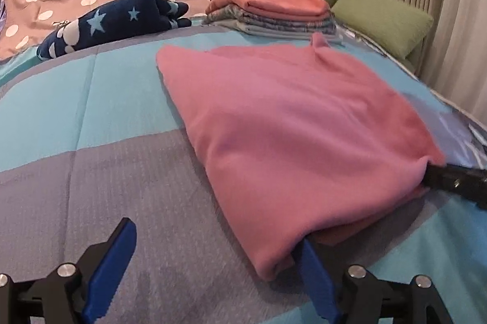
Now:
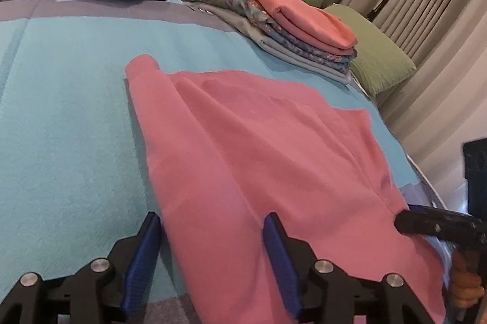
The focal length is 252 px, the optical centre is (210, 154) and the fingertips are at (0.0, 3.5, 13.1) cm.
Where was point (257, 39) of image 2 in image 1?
[245, 29]
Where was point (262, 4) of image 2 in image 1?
[238, 5]
